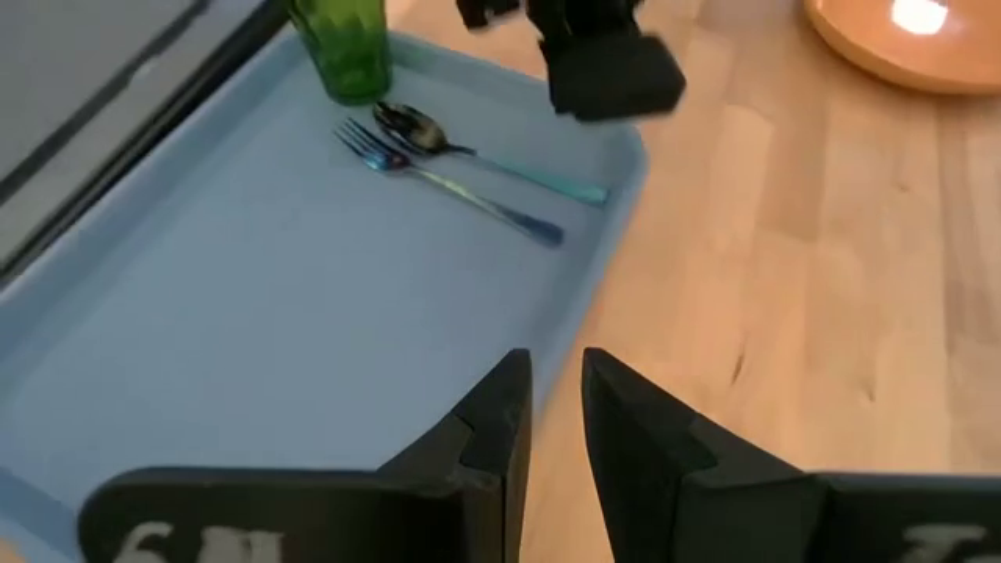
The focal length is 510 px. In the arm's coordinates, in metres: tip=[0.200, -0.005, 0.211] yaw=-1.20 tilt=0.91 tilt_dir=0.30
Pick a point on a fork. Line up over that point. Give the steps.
Fork: at (383, 158)
Going straight down, the gripper lands at: (489, 519)
Offset right in the image ≈ -0.094 m
Offset up in the image ≈ 0.274 m
Image right, in the arm's axes = (cos(yaw), sin(yaw)) = (cos(-1.20), sin(-1.20)) = (0.362, -0.932)
Image up, in the arm's axes = (-sin(yaw), cos(yaw)) = (0.932, 0.362)
Move = offset right * image right + offset up * image up = -0.094 * (0.362, -0.932) + 0.274 * (0.932, 0.362) = (0.221, 0.187) m
Target = tip + move = (0.200, -0.005) + (0.221, 0.187) = (0.421, 0.182) m
Distance to move = sqrt(0.221^2 + 0.187^2) = 0.289 m
Already lined up (within 0.02 m)? 0.289 >= 0.02, so no
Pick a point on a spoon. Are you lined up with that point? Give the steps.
Spoon: at (409, 125)
Going straight down, the gripper lands at: (489, 519)
Offset right in the image ≈ -0.077 m
Offset up in the image ≈ 0.307 m
Image right, in the arm's axes = (cos(yaw), sin(yaw)) = (cos(-1.20), sin(-1.20)) = (0.362, -0.932)
Image up, in the arm's axes = (-sin(yaw), cos(yaw)) = (0.932, 0.362)
Move = offset right * image right + offset up * image up = -0.077 * (0.362, -0.932) + 0.307 * (0.932, 0.362) = (0.258, 0.183) m
Target = tip + move = (0.200, -0.005) + (0.258, 0.183) = (0.458, 0.178) m
Distance to move = sqrt(0.258^2 + 0.183^2) = 0.316 m
Lined up (within 0.02 m)? 0.316 >= 0.02, so no
